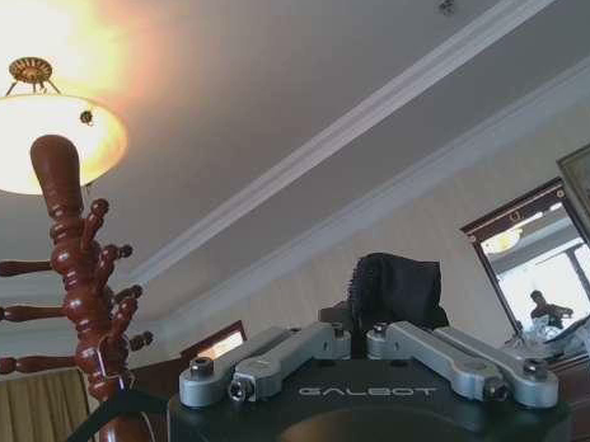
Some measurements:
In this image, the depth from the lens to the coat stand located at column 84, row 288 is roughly 913mm.
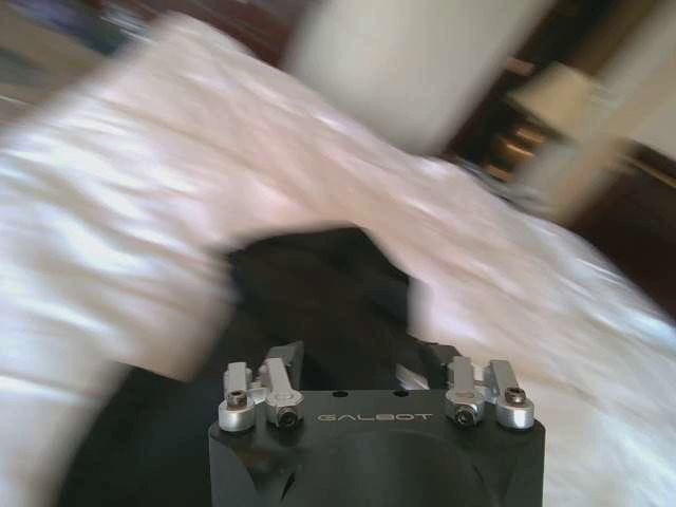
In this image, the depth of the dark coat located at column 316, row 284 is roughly 508mm.
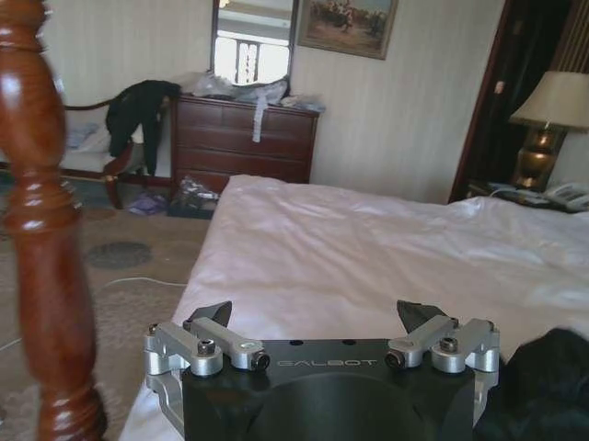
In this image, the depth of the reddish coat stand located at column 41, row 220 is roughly 456mm.
